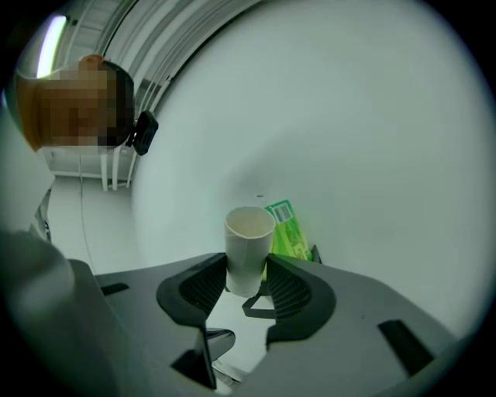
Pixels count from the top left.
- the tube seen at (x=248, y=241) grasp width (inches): 1.6
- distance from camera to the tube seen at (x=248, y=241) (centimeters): 9.0
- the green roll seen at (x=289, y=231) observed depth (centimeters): 14.8
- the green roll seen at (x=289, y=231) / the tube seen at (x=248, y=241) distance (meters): 0.082
